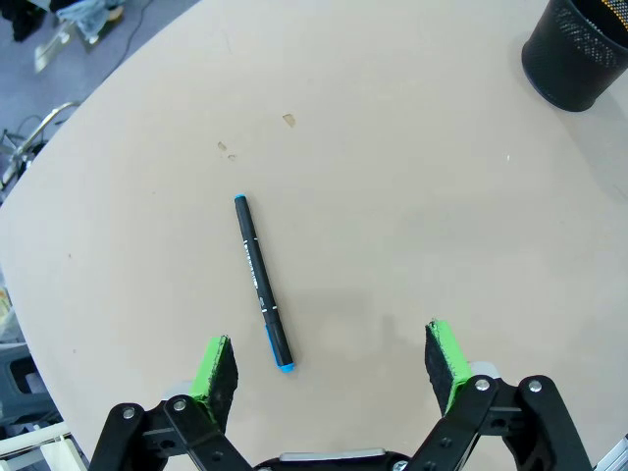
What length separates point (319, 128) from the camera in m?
0.258

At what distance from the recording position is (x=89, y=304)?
27.7 centimetres

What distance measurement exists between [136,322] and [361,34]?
0.305 m

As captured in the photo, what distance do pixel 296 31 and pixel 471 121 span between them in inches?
6.48

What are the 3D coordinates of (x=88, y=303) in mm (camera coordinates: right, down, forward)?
(-206, 58, 278)

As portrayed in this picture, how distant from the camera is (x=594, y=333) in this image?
20.7cm

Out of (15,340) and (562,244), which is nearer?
(562,244)

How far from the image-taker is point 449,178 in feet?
0.783

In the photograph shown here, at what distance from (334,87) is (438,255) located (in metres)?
0.149

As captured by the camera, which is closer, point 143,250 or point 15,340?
point 143,250

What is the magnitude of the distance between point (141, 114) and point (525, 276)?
34.7cm

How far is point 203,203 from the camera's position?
0.267 m

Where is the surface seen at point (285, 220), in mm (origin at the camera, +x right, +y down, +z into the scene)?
(-20, -15, 255)

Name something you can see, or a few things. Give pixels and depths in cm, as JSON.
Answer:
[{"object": "dark pen", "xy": [263, 283], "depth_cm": 24.4}]

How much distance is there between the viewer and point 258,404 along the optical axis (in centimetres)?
24.3

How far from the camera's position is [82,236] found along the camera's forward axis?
286 millimetres

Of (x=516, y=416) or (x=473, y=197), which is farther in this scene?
(x=473, y=197)

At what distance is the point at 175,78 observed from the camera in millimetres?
287
